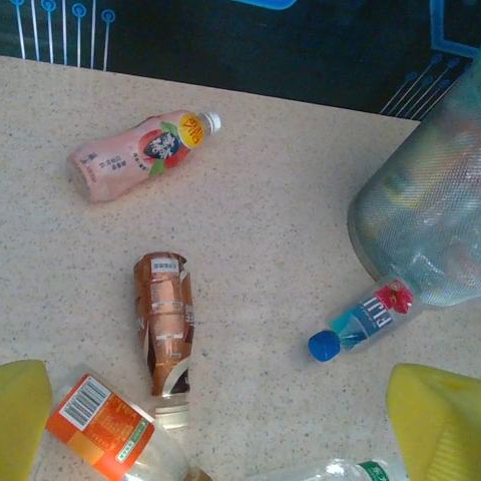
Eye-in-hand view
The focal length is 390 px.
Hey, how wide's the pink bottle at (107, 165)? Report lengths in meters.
Maybe 0.060 meters.

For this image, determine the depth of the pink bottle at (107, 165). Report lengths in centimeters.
It's roughly 43.3 centimeters from the lens.

